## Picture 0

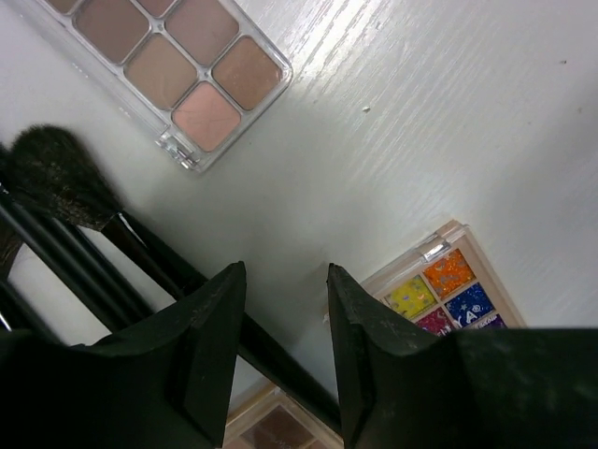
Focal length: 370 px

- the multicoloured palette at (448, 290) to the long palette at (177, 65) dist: 13.9 centimeters
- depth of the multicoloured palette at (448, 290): 15.7 centimeters
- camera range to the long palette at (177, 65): 12.9 centimeters
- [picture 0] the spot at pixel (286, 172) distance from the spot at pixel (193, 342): 7.7 centimeters
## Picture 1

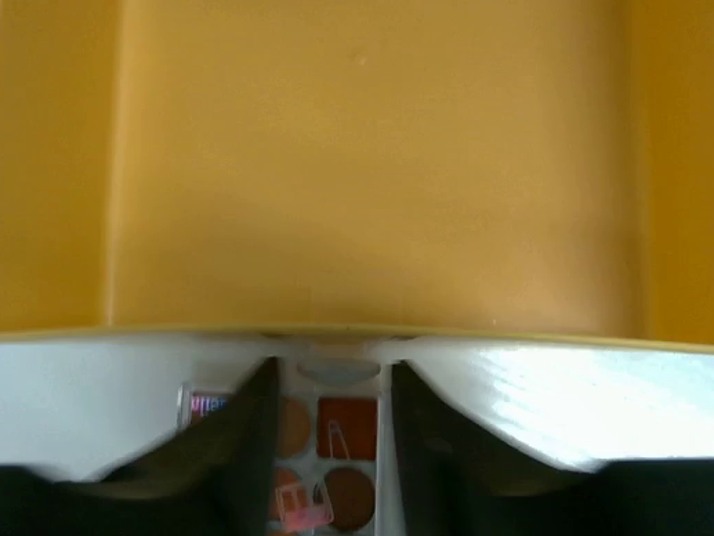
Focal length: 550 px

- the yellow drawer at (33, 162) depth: 15.6 centimeters
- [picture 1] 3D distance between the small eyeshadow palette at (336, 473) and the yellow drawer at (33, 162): 12.7 centimeters
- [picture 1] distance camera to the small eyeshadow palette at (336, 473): 15.9 centimeters
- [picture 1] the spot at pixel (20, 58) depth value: 15.3 centimeters
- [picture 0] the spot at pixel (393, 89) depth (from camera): 13.6 centimeters
